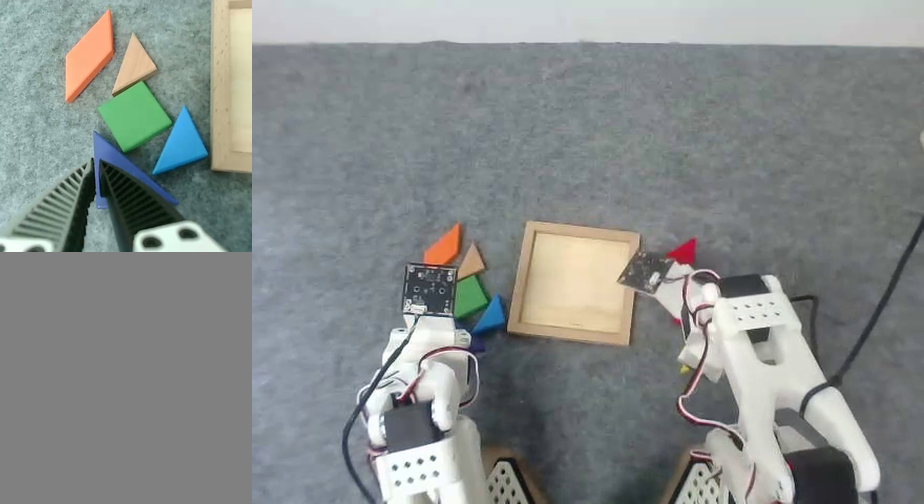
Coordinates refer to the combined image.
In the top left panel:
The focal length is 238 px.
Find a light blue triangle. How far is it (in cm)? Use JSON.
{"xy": [180, 144], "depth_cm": 13.7}
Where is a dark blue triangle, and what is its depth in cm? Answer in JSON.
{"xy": [105, 149], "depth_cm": 13.8}
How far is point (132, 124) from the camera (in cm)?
14.8
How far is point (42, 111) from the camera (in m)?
0.171
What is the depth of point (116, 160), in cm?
13.6
